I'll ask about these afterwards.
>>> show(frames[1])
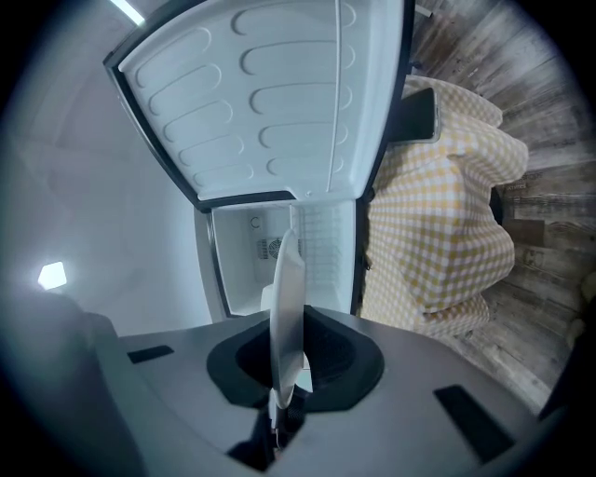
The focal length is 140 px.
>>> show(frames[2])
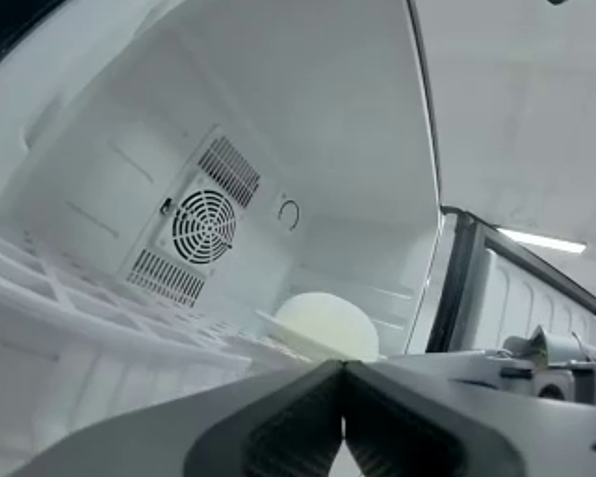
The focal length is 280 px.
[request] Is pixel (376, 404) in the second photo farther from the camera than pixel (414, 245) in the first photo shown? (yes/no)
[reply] no
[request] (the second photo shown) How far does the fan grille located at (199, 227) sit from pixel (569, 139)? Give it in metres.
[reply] around 3.521 meters
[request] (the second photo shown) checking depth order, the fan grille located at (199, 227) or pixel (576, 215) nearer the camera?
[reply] the fan grille located at (199, 227)
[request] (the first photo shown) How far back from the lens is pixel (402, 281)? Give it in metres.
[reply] around 0.220 meters
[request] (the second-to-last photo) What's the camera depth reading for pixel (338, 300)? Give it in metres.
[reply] around 0.504 meters
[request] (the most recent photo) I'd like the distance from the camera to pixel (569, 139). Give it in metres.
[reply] around 2.027 meters
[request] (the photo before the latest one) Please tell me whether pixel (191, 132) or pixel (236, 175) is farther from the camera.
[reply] pixel (236, 175)
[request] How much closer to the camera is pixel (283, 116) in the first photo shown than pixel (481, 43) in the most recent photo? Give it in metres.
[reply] 1.648 meters
